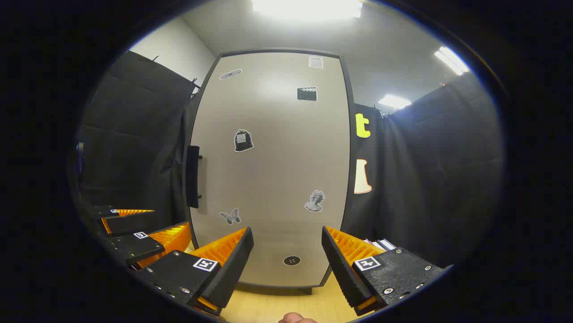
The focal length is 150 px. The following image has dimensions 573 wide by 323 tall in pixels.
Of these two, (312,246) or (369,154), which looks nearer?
(312,246)

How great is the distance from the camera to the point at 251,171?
284mm

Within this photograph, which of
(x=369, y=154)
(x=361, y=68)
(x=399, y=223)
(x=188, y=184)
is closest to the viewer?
(x=188, y=184)

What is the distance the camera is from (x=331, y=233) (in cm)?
13.1

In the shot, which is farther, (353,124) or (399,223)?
(399,223)

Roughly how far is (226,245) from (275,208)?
0.597 feet

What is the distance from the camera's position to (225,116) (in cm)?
29.0

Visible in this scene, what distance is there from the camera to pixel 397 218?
20.81 inches

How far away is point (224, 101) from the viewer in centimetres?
29.1

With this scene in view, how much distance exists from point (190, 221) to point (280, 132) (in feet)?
1.11

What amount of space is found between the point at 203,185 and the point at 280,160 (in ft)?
0.62

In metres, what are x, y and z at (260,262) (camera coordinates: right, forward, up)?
(-0.069, 0.281, -0.280)

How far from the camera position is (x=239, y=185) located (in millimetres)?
285

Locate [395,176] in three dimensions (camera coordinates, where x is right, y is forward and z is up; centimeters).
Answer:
(59.5, 62.3, -7.5)

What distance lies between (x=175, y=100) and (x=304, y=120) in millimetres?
1055

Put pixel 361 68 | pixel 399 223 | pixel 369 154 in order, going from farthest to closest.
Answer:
pixel 361 68 > pixel 369 154 > pixel 399 223

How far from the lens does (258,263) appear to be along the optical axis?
0.921 ft

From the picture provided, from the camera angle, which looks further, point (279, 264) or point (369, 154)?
point (369, 154)

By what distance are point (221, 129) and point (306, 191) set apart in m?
0.24

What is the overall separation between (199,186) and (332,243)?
0.30m

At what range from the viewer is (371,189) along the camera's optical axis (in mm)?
710

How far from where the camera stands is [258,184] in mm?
283

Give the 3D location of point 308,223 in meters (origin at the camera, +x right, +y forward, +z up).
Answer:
(0.044, 0.278, -0.141)
